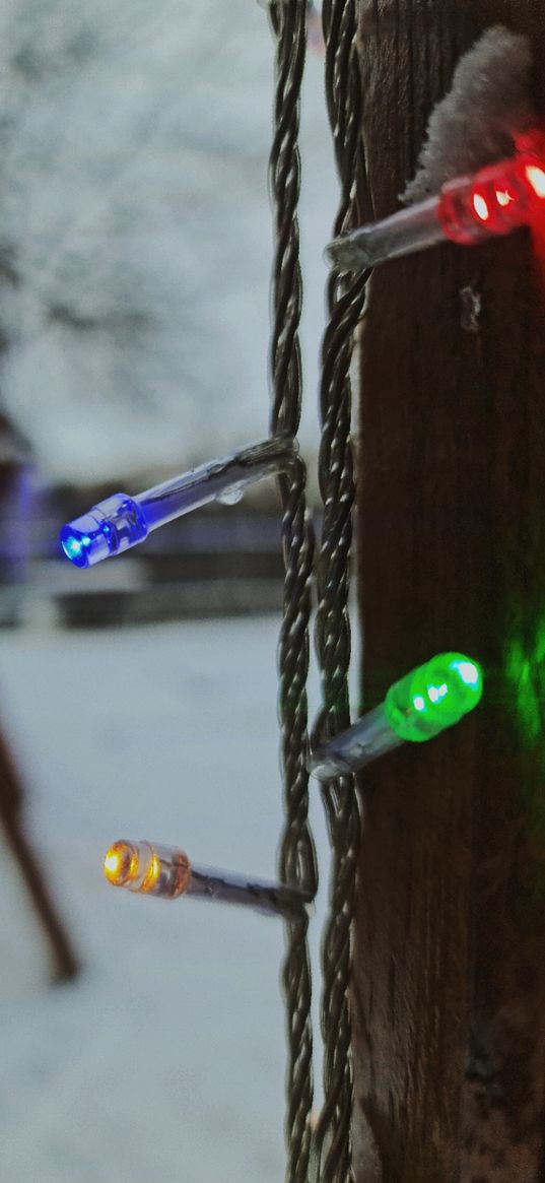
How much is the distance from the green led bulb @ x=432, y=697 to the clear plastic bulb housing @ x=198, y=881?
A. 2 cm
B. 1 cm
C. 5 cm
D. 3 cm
D
